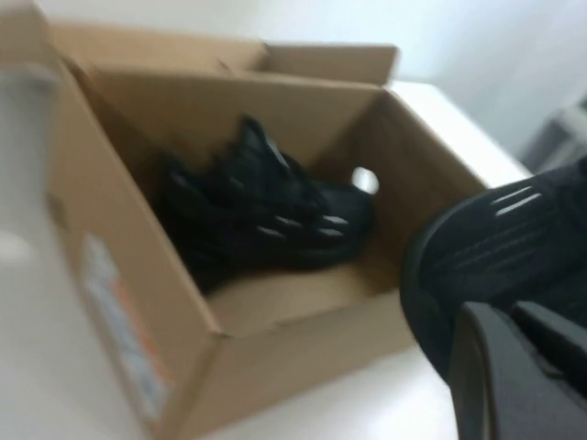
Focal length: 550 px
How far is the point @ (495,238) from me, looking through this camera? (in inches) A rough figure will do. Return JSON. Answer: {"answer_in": 10}
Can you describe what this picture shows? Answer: An open cardboard box with dark items inside sits on a pale surface, with a black object and dark gripper parts at the right.
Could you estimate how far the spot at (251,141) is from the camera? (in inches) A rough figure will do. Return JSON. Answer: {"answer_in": 16}
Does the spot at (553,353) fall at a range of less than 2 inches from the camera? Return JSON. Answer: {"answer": false}
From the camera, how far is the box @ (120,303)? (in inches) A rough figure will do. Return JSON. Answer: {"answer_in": 13}
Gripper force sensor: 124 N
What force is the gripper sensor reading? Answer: The gripper force sensor reads 124 N.
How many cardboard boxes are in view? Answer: Just one
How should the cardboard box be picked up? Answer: Hold it by its sides, without crushing them.
